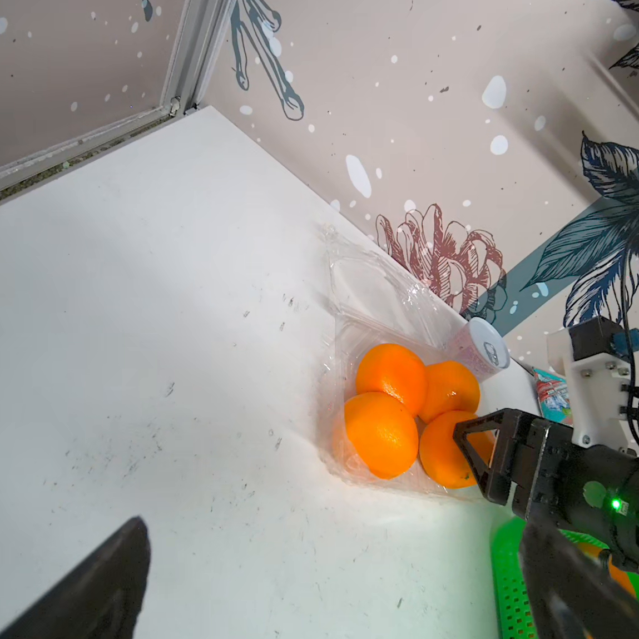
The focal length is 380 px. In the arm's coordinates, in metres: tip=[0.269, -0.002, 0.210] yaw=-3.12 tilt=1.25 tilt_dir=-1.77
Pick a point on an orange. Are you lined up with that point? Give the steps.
Orange: pixel (381, 427)
Going straight down, the gripper lands at: (145, 610)
Gap right in the image ~ 0.142 m
Gap up in the image ~ 0.122 m
Image right, in the arm's axes = (cos(yaw), sin(yaw)) = (cos(-3.12), sin(-3.12)) = (-1.000, -0.022)
Image up, in the arm's axes = (-sin(yaw), cos(yaw)) = (0.022, -1.000)
Move = gap right * image right + gap up * image up = 0.142 * (-1.000, -0.022) + 0.122 * (0.022, -1.000) = (-0.139, -0.125) m
New position = tip + move = (0.269, -0.002) + (-0.139, -0.125) = (0.130, -0.127) m
Length of the move = sqrt((-0.139)**2 + (-0.125)**2) = 0.187 m
Lined up (within 0.02 m)? 0.187 >= 0.02, so no
